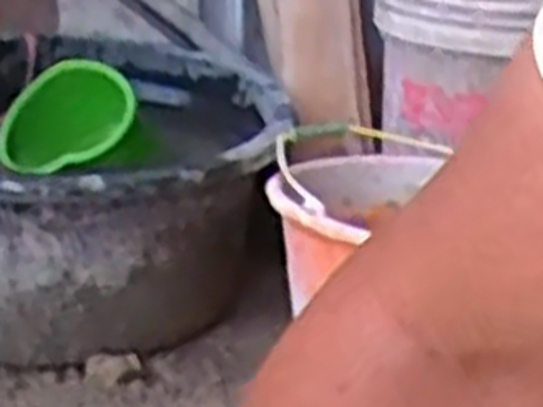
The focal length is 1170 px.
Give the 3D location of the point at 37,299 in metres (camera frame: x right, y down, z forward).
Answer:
(-0.227, 0.093, 1.168)

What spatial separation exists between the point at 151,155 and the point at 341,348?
41.26 inches

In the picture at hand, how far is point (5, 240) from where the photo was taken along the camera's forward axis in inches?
44.23

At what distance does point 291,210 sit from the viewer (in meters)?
1.05

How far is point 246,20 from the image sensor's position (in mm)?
1608

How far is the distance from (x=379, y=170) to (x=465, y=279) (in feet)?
3.06

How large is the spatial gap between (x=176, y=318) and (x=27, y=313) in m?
0.16

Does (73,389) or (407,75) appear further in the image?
(407,75)

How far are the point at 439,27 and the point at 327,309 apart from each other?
902mm

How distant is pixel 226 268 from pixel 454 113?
301 mm

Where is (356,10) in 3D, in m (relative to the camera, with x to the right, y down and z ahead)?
(0.104, -0.238, 1.436)

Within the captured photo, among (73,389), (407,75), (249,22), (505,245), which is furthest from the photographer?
(249,22)

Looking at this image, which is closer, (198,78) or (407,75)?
(407,75)

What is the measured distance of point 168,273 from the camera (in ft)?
4.00

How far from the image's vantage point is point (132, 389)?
118.2cm

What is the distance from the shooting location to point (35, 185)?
1.06m

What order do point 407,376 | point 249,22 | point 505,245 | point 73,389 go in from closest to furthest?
point 505,245
point 407,376
point 73,389
point 249,22

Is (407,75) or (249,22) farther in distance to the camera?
(249,22)

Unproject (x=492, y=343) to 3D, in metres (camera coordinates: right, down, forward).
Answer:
(0.063, 0.040, 0.334)

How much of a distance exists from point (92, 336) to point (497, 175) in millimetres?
897

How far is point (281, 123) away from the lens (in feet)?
4.03

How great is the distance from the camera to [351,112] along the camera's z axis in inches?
56.95

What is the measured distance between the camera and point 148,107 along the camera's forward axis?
4.684 feet
